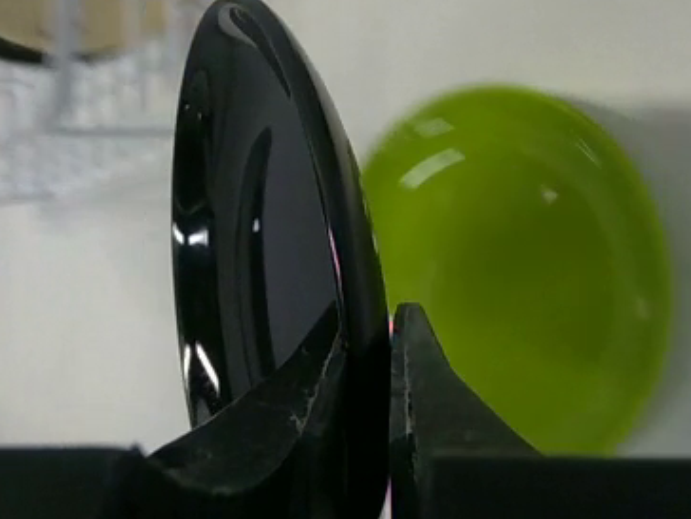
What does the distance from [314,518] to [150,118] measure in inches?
17.17

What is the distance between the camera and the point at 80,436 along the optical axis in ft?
1.740

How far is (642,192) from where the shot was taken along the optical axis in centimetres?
23.6

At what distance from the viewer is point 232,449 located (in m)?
0.079

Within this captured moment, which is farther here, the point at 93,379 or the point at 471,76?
the point at 93,379

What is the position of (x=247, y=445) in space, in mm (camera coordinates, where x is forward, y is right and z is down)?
(80, -10, 19)

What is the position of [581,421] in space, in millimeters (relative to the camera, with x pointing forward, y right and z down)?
(248, 80, 54)

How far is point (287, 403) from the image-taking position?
9.4cm

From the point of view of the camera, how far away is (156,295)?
46.3cm

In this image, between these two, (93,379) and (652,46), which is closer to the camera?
(652,46)

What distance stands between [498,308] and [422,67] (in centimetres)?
11.0

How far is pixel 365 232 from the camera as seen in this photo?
5.07 inches

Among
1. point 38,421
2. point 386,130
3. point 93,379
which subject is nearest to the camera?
point 386,130

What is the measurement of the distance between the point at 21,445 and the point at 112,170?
24.3cm

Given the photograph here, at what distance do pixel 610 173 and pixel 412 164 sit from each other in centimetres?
8.5

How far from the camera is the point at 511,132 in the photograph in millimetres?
268

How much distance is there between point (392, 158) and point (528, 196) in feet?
0.209

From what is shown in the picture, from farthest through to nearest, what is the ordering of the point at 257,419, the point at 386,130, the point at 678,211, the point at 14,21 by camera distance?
the point at 14,21 → the point at 386,130 → the point at 678,211 → the point at 257,419

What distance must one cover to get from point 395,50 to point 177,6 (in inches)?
5.89

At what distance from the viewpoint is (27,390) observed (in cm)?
59.6

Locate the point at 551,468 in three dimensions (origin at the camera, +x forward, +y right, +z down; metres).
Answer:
(0.033, 0.009, 0.009)

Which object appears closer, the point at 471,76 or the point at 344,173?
the point at 344,173

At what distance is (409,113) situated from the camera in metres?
0.320
